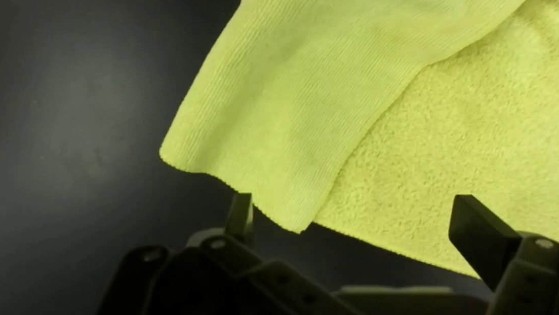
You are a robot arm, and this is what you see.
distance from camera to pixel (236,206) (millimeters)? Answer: Around 142mm.
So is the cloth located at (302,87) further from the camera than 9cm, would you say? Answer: Yes.
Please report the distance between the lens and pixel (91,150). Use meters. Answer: 0.256m from the camera.
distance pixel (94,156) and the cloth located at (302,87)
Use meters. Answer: ~0.151m
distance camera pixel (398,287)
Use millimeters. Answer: Close to 229mm.
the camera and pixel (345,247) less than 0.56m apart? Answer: Yes.
